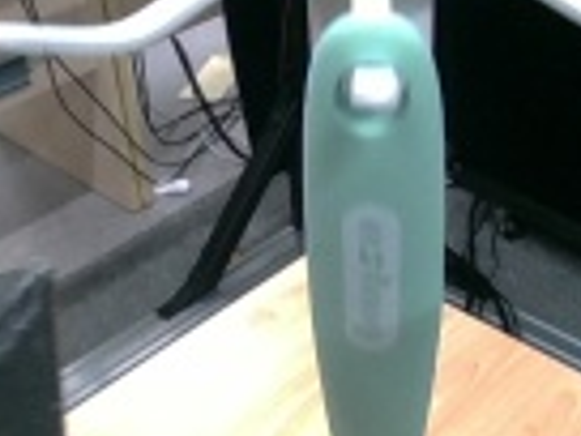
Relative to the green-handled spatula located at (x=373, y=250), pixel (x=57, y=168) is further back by 6.6 feet.
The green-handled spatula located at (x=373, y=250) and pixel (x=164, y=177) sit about 6.4 feet from each other.
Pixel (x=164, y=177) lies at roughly 6.7 feet from the camera.
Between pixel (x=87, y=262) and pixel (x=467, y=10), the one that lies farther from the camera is pixel (x=87, y=262).
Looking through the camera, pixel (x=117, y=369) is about 5.2 feet away.
